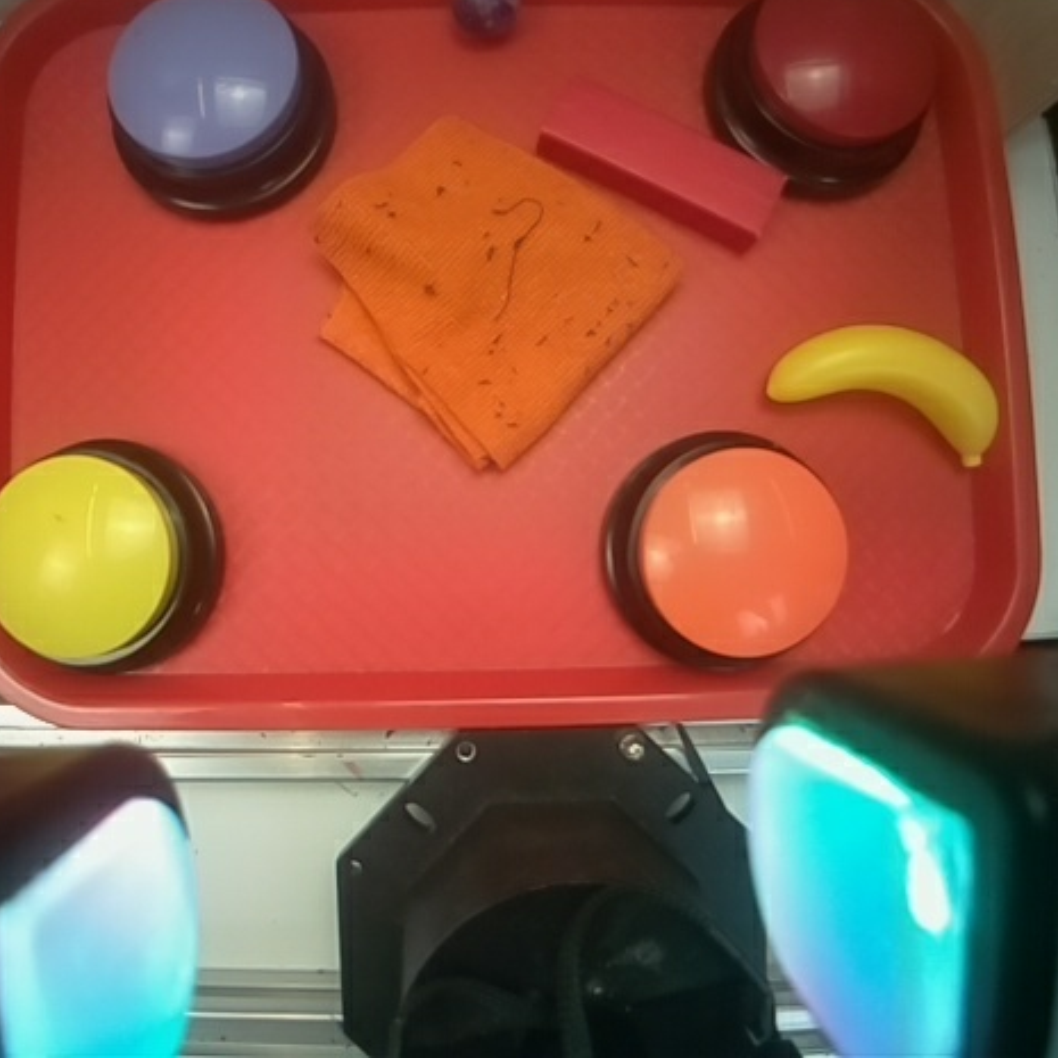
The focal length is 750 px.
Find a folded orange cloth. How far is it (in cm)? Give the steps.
Location: (497, 287)
Edges: (361, 175), (595, 377)
Size in pixels = √((595 − 361)² + (377 − 175)²) = 309 px
True size ≈ 11.3 cm
Depth = focal length × true size ÷ size in pixels = 750 × 11.3 ÷ 309 = 27.4 cm
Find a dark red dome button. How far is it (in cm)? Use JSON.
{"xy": [840, 69], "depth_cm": 26.3}
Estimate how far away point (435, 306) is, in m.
0.277
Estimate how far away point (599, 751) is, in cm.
27.2
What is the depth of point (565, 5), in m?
0.303
